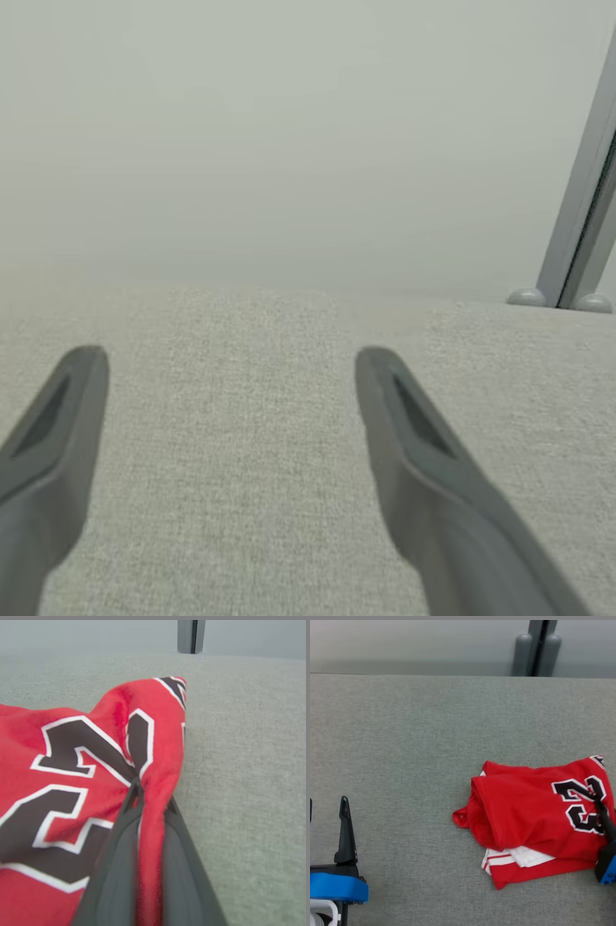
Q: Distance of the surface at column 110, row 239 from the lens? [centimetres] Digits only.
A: 71.0
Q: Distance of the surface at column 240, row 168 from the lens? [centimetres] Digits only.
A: 66.9
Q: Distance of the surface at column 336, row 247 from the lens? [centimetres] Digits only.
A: 70.7
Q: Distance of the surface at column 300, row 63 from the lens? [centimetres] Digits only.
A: 61.8
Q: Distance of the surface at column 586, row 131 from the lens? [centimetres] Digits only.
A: 64.6
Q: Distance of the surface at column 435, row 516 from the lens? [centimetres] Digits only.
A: 7.6
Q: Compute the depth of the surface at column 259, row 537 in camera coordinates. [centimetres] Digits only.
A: 22.6
